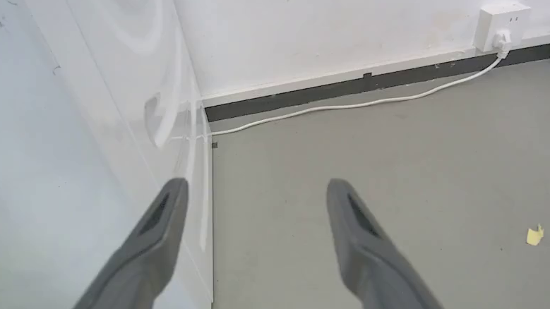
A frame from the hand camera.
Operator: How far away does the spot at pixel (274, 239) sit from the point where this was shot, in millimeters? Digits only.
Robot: 590
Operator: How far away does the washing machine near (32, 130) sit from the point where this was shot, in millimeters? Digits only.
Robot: 216
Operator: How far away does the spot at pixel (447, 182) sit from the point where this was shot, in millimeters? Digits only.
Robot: 643
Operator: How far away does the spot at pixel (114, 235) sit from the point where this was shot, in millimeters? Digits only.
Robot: 293
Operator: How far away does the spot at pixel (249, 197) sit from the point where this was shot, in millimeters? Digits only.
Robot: 668
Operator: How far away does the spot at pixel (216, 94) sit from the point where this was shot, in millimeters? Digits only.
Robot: 820
